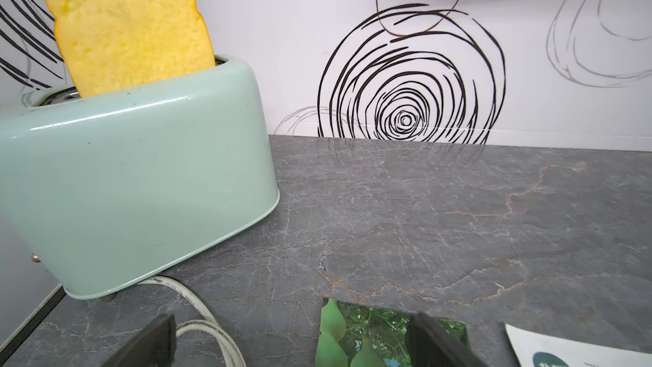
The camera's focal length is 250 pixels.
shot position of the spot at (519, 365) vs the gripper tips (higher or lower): Lower
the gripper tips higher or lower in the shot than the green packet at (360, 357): Higher
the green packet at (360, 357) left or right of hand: Right
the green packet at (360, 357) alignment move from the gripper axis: 0.054 m to the right and 0.111 m down
